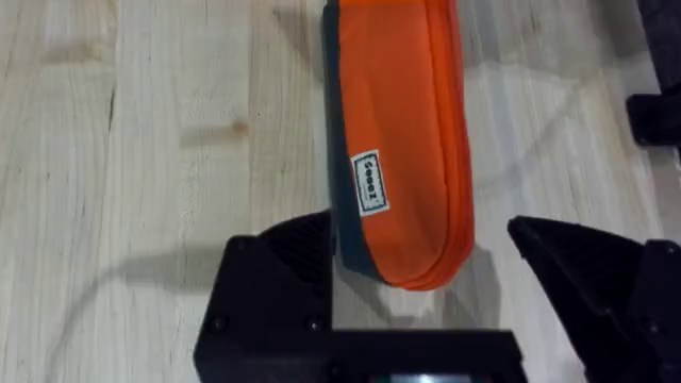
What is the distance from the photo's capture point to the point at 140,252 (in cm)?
24.3

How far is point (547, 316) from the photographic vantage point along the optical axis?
0.277 metres

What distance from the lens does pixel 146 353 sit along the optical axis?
230mm

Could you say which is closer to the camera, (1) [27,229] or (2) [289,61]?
(1) [27,229]

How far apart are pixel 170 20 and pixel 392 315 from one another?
0.263 meters

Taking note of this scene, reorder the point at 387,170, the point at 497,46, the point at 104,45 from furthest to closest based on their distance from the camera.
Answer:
1. the point at 497,46
2. the point at 104,45
3. the point at 387,170

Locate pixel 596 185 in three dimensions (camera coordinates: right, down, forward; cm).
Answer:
(20.8, -0.8, 31.1)

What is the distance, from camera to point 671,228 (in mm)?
313

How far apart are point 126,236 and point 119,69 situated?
0.117 m

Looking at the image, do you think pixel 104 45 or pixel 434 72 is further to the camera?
pixel 104 45

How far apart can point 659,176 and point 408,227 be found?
0.856 feet

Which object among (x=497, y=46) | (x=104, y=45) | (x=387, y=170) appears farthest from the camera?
(x=497, y=46)

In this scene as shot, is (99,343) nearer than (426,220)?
No

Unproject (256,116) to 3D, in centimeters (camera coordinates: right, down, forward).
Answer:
(-5.8, -5.7, 27.7)

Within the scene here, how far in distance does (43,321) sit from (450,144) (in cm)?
24.9

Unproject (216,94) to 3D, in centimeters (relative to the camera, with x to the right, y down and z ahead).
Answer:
(-8.6, -7.2, 27.6)

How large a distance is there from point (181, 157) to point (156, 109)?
0.129ft

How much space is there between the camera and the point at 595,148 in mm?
319

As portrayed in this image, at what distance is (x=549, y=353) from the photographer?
0.270 meters

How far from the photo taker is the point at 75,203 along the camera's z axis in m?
0.243

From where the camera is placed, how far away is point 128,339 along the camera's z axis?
0.230 metres

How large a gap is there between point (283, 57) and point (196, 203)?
12.6cm

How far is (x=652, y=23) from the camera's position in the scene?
0.359 metres
